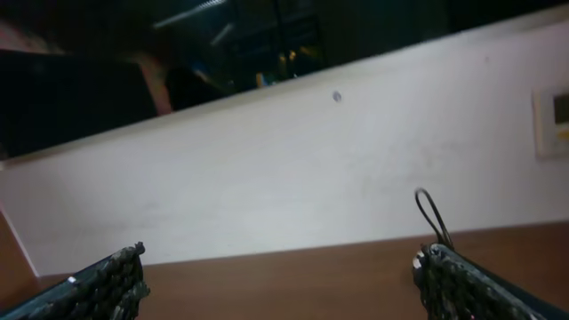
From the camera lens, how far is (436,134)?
0.57 m

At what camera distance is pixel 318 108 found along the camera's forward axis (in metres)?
0.61

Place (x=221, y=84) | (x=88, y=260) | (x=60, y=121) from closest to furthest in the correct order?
(x=221, y=84), (x=60, y=121), (x=88, y=260)

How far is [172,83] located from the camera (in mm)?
709

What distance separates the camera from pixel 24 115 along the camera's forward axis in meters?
0.83

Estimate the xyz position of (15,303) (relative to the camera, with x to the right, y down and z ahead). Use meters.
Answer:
(-0.725, 0.393, 0.781)

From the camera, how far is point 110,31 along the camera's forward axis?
72.0 cm

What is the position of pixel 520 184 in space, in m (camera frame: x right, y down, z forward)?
(0.460, 0.049, 0.551)

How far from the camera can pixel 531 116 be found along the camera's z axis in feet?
1.70

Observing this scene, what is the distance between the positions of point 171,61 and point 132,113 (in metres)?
0.18

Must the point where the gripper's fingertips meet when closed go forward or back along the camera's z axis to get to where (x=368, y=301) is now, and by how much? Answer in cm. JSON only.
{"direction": "forward", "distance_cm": 37.5}

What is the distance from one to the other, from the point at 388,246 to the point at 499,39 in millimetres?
444

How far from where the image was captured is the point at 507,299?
62 millimetres

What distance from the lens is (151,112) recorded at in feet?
2.42

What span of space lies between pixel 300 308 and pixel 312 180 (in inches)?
10.31

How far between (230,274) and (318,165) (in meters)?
0.32

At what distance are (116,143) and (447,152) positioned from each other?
2.571 ft

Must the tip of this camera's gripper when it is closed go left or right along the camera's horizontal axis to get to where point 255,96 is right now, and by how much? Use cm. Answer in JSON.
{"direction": "left", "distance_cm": 5.8}

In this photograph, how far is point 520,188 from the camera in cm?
55.3

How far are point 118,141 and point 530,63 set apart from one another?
907 millimetres

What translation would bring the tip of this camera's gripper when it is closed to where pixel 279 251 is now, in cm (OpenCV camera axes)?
(-0.6, 19.0, 61.1)

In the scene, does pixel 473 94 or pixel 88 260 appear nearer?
pixel 473 94

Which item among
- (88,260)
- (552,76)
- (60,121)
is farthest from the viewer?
(88,260)

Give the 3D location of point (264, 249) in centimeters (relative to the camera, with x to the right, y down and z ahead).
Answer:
(-4.3, 22.4, 71.8)

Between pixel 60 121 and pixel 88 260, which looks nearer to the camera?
pixel 60 121

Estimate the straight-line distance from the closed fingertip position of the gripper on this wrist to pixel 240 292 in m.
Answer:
0.54

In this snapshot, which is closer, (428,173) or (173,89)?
(428,173)
